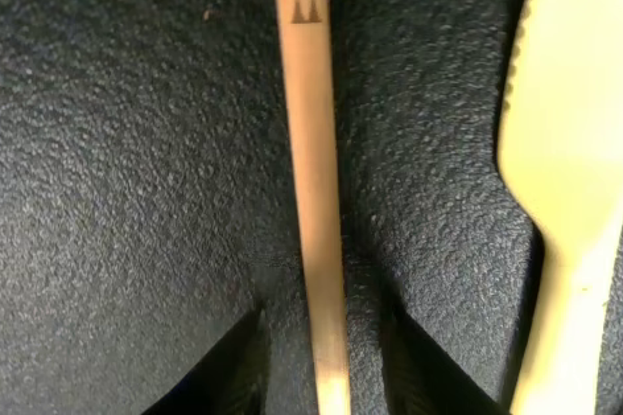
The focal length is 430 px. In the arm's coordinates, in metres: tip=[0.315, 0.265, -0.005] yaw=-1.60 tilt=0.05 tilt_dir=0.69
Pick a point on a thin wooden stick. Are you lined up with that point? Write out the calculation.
Thin wooden stick: pixel (326, 294)
Spot straight below the gripper: (324, 333)
Gap right in the image ≈ 0.001 m
Gap up in the image ≈ 0.012 m
Image right, in the arm's axes = (cos(yaw), sin(yaw)) = (cos(-1.60), sin(-1.60)) = (-0.029, -1.000)
Image up, in the arm's axes = (-sin(yaw), cos(yaw)) = (1.000, -0.029)
Move = gap right · image right + gap up · image up = 0.001 · (-0.029, -1.000) + 0.012 · (1.000, -0.029) = (0.012, -0.001) m
New position = tip + move = (0.315, 0.265) + (0.012, -0.001) = (0.327, 0.264) m
Distance to move = √(0.012² + (-0.001)²) = 0.012 m
Lined up (within 0.02 m)? 0.012 < 0.02, so yes
